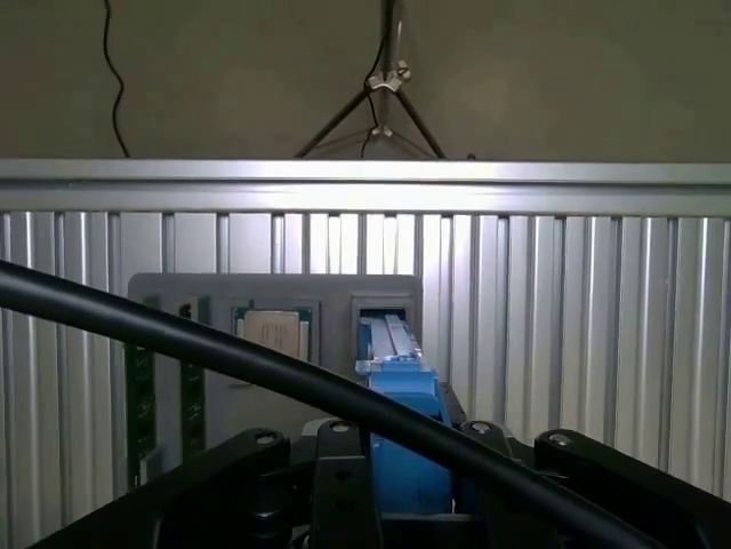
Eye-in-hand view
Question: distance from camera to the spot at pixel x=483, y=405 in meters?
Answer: 0.323 m

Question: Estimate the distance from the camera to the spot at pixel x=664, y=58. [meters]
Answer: 1.167 m

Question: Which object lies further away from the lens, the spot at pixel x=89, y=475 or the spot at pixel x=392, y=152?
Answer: The spot at pixel x=392, y=152

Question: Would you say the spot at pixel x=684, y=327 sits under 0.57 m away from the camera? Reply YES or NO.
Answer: YES

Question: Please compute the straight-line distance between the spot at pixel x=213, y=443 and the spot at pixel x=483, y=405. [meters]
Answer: 0.195 m

